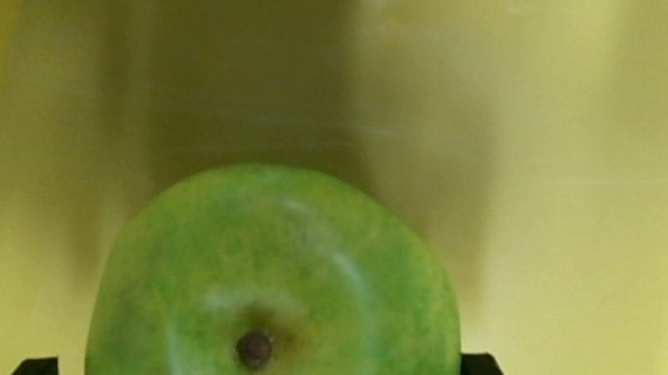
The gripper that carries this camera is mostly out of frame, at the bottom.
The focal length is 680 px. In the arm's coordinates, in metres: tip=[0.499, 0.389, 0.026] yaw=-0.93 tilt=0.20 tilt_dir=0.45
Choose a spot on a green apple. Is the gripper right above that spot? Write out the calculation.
Green apple: pixel (274, 353)
Spot straight below the gripper: (259, 368)
Gap right in the image ≈ 0.004 m
Gap up in the image ≈ 0.013 m
Image right, in the arm's axes = (cos(yaw), sin(yaw)) = (cos(-0.93), sin(-0.93)) = (0.598, -0.802)
Image up, in the arm's axes = (-sin(yaw), cos(yaw)) = (0.802, 0.598)
Move = gap right * image right + gap up * image up = 0.004 * (0.598, -0.802) + 0.013 * (0.802, 0.598) = (0.013, 0.005) m
Target = tip + move = (0.499, 0.389) + (0.013, 0.005) = (0.512, 0.394) m
Length of the move = sqrt(0.013^2 + 0.005^2) = 0.014 m
Lined up (within 0.02 m)? 0.014 < 0.02, so yes
